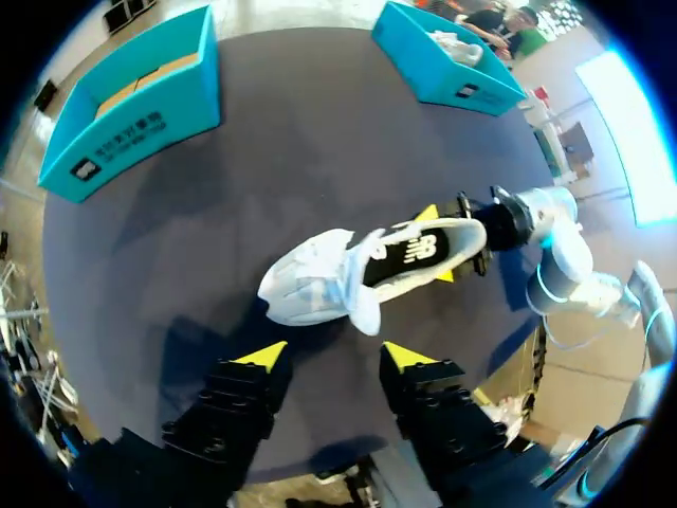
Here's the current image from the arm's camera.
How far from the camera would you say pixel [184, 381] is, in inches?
9.8 in
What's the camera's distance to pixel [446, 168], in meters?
0.376 m
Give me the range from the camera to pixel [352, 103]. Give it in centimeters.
34.0 cm
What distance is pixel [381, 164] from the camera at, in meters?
0.342 m
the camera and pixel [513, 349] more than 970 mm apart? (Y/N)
N
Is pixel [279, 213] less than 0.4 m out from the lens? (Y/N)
Y
